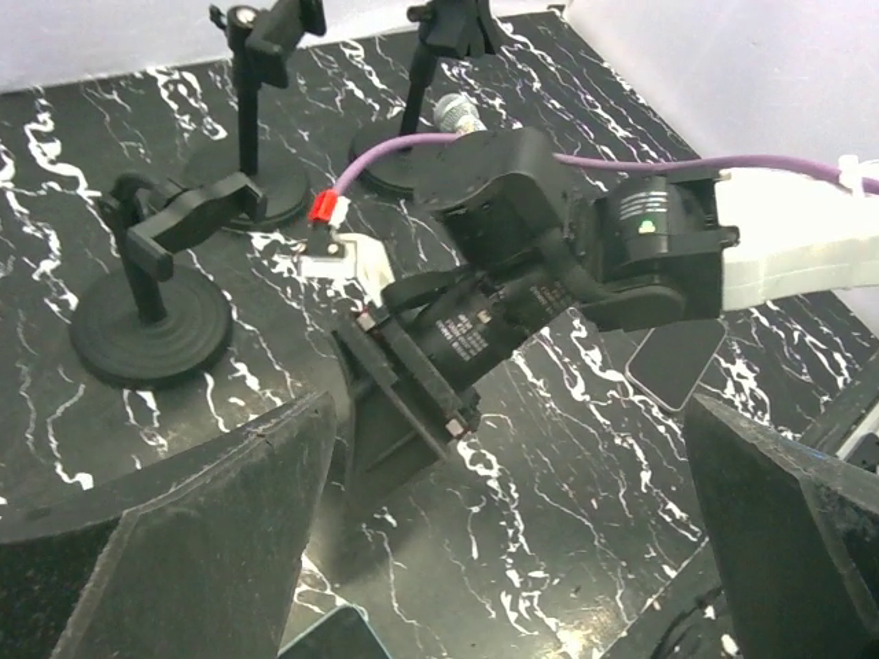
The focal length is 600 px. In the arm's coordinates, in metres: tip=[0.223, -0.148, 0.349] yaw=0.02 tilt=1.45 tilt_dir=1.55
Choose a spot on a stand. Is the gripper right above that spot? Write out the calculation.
Stand: at (267, 33)
Spot straight below the gripper: (339, 601)
Gap right in the image: about -0.126 m
Gap up in the image: about 0.336 m
Image right, in the arm's axes = (cos(yaw), sin(yaw)) = (cos(0.02), sin(0.02)) = (1.000, 0.020)
Image up, in the arm's axes = (-sin(yaw), cos(yaw)) = (-0.020, 1.000)
Move = gap right * image right + gap up * image up = -0.126 * (1.000, 0.020) + 0.336 * (-0.020, 1.000) = (-0.133, 0.333) m
Target = tip + move = (0.223, -0.148) + (-0.133, 0.333) = (0.090, 0.185) m
Length of the move = sqrt((-0.133)^2 + 0.333^2) = 0.359 m
Lined up (within 0.02 m)? 0.359 >= 0.02, so no
